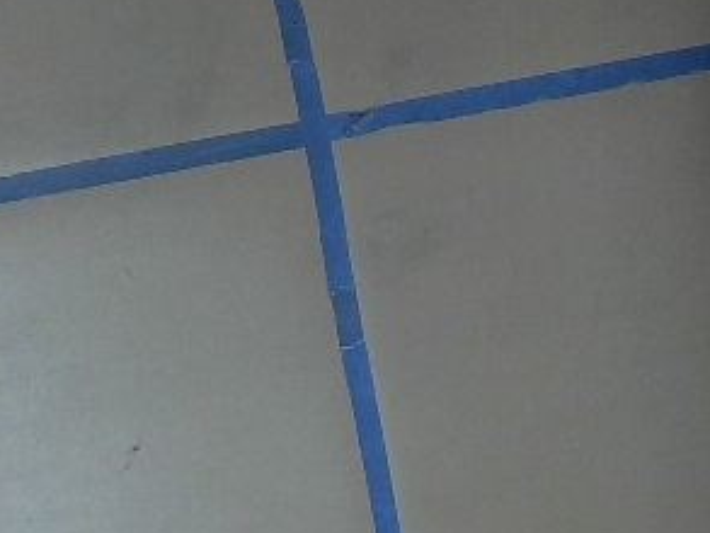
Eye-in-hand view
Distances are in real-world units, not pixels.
the spot at pixel (245, 243) ↔ the spot at pixel (631, 236) distance: 0.150 meters
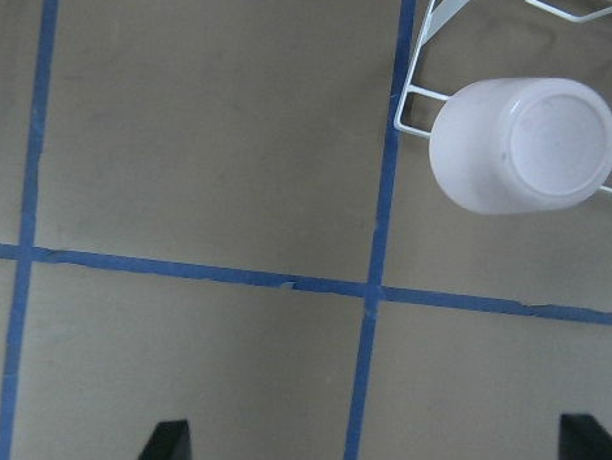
the spot at pixel (338, 289) ↔ the spot at pixel (121, 254) distance: 0.150 meters
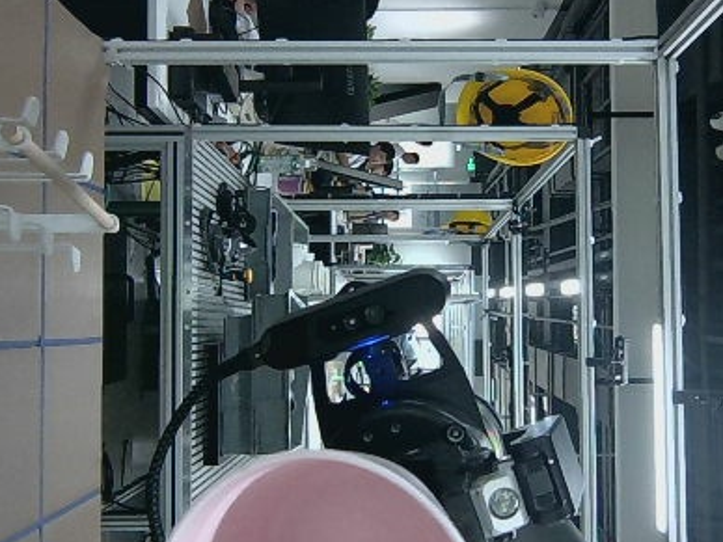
the spot at pixel (666, 189) ↔ the spot at pixel (12, 19) distance: 1.012 meters
